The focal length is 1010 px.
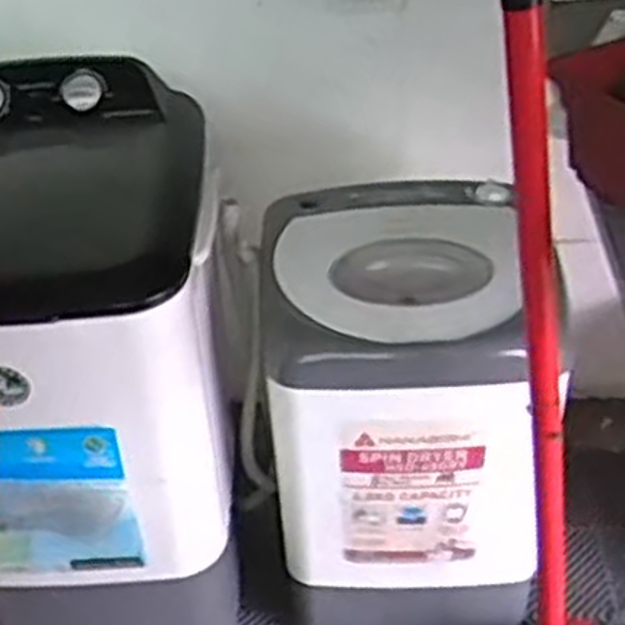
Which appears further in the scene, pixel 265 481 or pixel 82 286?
pixel 265 481

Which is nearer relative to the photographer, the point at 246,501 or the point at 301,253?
the point at 301,253

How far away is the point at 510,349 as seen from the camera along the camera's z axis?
131.3 cm

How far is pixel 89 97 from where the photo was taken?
1.472 m

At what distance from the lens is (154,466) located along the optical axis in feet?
4.440

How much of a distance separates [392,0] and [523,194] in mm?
781

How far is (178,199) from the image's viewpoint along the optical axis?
149.8 cm

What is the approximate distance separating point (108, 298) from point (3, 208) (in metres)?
0.355

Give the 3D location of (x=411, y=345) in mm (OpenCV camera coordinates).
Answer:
(127, 43, 1322)

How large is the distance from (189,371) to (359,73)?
75.6cm

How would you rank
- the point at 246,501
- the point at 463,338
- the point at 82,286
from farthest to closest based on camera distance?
the point at 246,501, the point at 463,338, the point at 82,286

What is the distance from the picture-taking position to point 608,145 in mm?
1118

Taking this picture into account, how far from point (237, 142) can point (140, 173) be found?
0.538m

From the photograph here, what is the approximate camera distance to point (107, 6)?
1.729m

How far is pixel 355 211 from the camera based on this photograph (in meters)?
1.502

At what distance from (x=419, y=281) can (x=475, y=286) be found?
0.249 feet

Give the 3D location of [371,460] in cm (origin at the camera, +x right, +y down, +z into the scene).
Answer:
(8.1, 20.5, 140.1)

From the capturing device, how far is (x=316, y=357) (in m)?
1.323

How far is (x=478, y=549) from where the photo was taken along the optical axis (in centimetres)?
153.7

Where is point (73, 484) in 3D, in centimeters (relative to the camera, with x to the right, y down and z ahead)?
(-32.6, 23.5, 135.4)

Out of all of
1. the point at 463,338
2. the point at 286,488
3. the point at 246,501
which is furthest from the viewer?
the point at 246,501

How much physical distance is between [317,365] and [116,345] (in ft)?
0.872

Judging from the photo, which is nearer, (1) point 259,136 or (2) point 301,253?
(2) point 301,253
